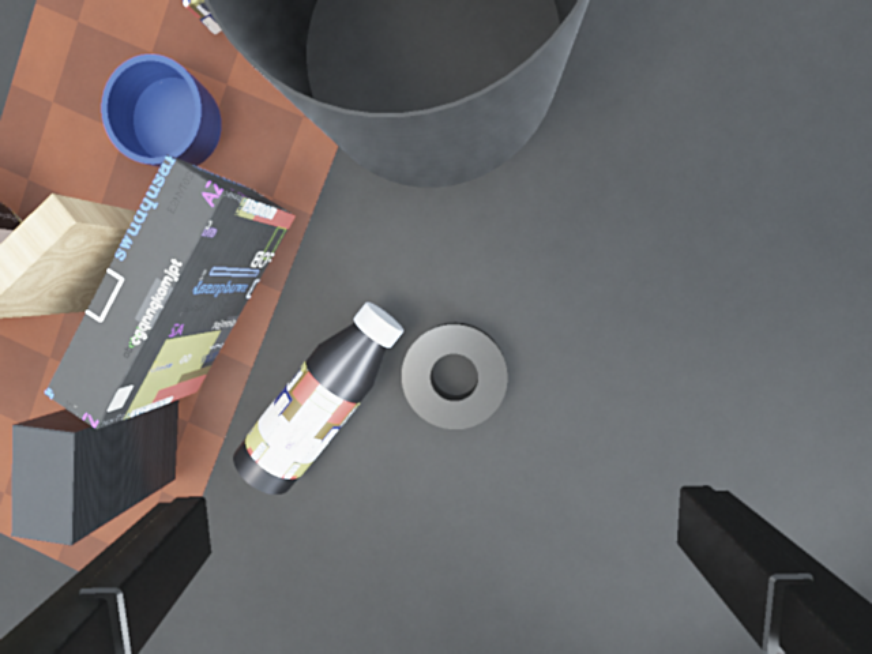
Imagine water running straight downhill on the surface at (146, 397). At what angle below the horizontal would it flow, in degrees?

~90 degrees

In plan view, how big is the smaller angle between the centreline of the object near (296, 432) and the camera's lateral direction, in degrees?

~51 degrees

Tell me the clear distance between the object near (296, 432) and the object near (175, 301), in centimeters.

~5 centimeters

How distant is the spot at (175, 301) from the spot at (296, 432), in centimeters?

~11 centimeters

